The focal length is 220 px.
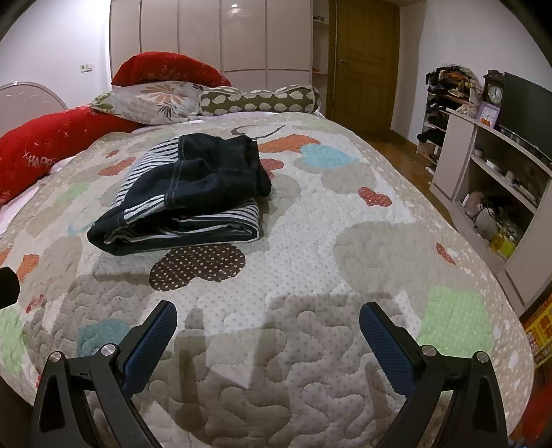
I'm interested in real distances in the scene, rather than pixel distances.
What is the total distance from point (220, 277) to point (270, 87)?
85.78 inches

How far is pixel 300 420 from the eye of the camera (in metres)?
0.08

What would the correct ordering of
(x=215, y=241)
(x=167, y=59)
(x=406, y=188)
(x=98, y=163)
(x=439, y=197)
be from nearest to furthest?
(x=215, y=241) < (x=406, y=188) < (x=98, y=163) < (x=167, y=59) < (x=439, y=197)

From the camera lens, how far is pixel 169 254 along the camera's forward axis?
0.568ft

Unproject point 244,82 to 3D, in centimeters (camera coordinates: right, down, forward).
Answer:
(-28.8, -136.7, 180.9)

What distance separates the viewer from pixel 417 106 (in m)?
1.99

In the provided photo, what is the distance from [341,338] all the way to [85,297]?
0.667 feet

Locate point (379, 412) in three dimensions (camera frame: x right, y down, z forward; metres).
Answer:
(0.061, 0.106, 0.081)

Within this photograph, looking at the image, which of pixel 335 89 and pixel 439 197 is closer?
pixel 439 197

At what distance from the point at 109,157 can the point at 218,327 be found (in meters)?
0.54

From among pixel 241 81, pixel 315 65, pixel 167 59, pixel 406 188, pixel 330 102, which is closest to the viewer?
pixel 406 188

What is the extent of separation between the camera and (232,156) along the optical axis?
0.680 feet

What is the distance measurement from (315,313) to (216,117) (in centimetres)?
71.2

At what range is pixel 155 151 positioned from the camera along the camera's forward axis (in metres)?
0.23

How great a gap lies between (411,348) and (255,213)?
0.16m

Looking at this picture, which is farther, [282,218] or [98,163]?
[98,163]

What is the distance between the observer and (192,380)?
0.10 metres

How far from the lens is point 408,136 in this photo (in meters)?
2.32

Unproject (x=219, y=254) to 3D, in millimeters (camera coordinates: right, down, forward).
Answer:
(-46, 24, 175)

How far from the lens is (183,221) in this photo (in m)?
0.18

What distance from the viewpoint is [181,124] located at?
23.95 inches

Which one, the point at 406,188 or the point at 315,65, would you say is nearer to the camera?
the point at 406,188

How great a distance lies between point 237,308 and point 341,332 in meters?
0.07
